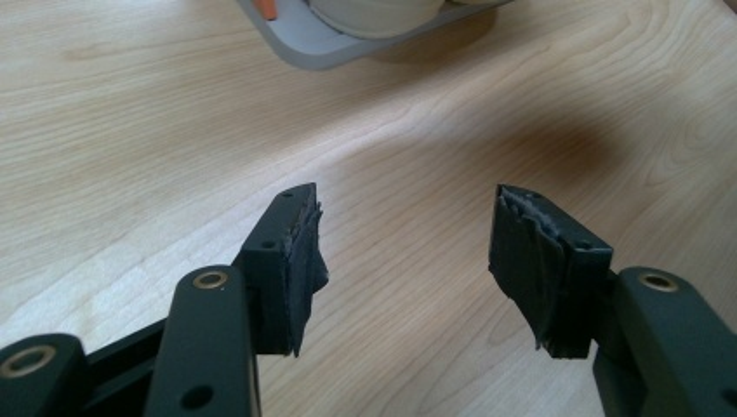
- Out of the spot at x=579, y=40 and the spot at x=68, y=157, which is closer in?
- The spot at x=68, y=157
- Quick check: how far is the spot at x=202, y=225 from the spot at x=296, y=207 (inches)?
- 3.6 inches
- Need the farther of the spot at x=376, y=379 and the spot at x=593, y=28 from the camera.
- The spot at x=593, y=28
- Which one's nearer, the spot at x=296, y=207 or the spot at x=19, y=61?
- The spot at x=296, y=207
